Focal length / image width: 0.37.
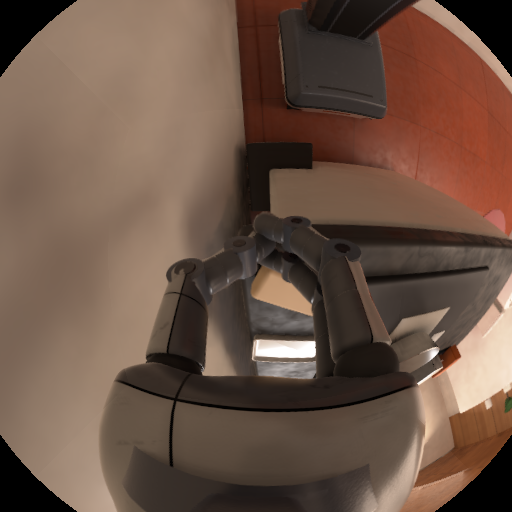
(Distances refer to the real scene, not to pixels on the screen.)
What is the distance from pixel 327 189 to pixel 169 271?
36.9 centimetres

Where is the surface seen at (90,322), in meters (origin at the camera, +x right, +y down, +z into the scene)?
(-0.112, 0.045, 0.087)

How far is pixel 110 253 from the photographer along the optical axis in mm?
114

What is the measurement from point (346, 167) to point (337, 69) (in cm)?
45.3

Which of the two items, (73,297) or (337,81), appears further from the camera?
(337,81)

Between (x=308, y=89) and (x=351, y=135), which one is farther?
(x=351, y=135)

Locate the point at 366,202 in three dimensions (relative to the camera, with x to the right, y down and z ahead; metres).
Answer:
(0.202, -0.098, 0.293)

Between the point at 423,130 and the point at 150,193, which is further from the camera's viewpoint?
the point at 423,130

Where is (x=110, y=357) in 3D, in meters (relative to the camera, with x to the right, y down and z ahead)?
(-0.111, 0.077, 0.098)

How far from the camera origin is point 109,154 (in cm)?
9.9

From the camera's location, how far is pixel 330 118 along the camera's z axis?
0.75 m

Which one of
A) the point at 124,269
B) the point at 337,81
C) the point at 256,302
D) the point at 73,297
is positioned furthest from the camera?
the point at 337,81

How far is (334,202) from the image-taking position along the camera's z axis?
289mm

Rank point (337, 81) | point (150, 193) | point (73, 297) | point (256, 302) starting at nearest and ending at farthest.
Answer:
point (73, 297) < point (150, 193) < point (256, 302) < point (337, 81)

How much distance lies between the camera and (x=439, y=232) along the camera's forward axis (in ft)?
0.64

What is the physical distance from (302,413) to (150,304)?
0.600ft

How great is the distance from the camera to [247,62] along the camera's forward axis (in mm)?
596

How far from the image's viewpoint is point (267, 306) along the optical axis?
246 millimetres

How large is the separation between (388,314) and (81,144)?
0.40 meters

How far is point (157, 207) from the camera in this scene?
0.18 metres

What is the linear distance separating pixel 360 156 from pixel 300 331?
3.362 ft

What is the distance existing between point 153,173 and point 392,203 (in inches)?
15.84

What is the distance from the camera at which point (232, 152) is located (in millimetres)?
559
